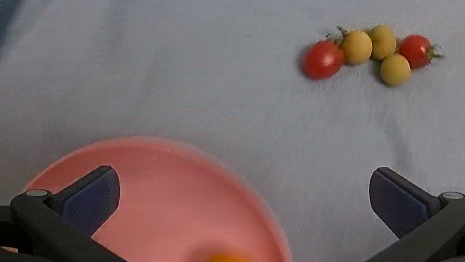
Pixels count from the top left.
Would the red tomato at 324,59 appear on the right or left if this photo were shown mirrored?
left
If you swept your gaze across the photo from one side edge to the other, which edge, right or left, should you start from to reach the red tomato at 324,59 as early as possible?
right
